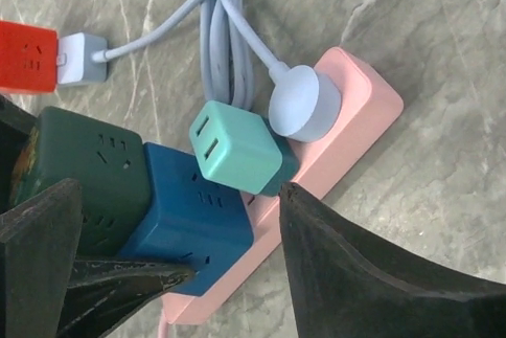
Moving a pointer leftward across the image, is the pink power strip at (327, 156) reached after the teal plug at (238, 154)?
no
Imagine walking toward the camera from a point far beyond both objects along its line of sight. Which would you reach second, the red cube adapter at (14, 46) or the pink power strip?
the pink power strip
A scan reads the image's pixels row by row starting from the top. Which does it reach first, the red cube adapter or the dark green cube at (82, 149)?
the red cube adapter
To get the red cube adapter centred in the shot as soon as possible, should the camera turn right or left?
left
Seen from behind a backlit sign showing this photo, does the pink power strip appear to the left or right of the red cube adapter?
left
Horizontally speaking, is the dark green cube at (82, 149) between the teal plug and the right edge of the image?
no
